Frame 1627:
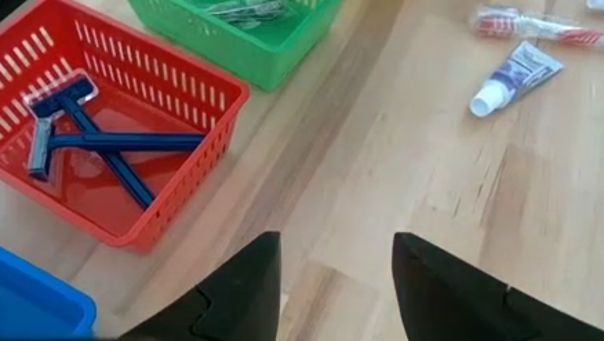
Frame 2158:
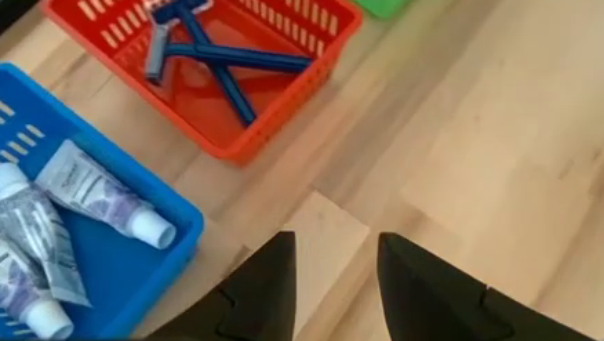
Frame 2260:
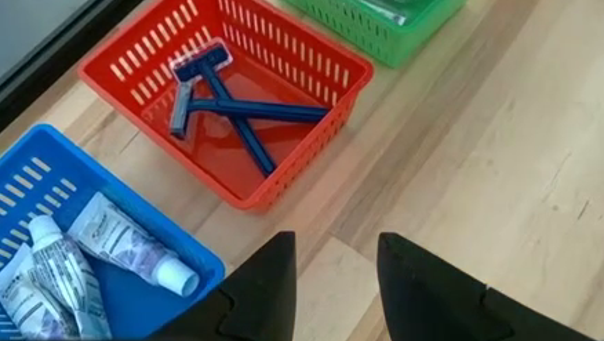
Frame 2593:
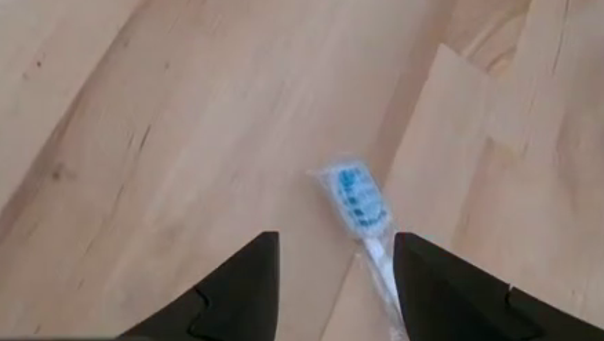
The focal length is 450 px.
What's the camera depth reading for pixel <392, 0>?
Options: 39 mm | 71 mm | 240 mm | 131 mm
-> 240 mm
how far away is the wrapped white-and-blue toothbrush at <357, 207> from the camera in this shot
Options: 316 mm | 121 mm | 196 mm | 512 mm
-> 196 mm
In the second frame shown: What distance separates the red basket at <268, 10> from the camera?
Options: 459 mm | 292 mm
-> 292 mm
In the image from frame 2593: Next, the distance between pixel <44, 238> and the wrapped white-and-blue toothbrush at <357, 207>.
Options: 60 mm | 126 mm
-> 126 mm
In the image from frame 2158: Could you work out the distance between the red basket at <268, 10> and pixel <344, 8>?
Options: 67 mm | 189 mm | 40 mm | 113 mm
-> 67 mm
